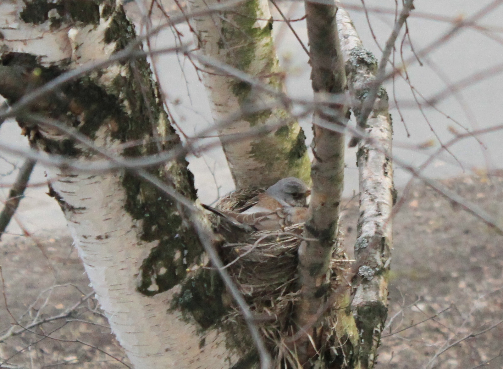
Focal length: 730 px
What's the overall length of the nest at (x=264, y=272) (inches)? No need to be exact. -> 10 inches
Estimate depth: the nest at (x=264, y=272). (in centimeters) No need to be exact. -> 114 centimeters
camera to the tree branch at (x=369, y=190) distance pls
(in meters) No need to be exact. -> 1.20 meters
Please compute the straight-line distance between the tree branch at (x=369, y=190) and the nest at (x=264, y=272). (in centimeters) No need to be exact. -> 22 centimeters
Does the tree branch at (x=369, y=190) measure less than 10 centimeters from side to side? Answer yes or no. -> yes
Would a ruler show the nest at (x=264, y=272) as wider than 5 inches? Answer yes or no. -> yes
